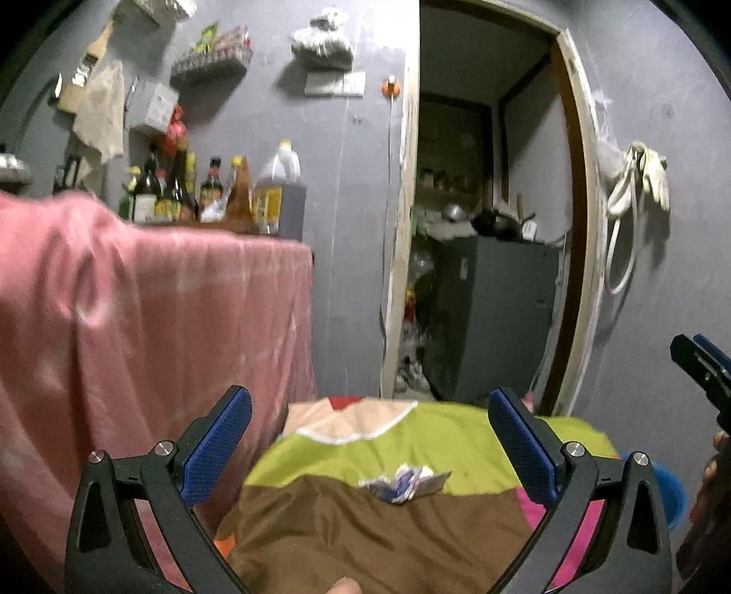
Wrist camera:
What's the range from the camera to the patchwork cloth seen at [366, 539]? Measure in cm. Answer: 17.7
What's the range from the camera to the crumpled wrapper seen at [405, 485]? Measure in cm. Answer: 22.8
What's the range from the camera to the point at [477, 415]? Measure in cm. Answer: 39.5
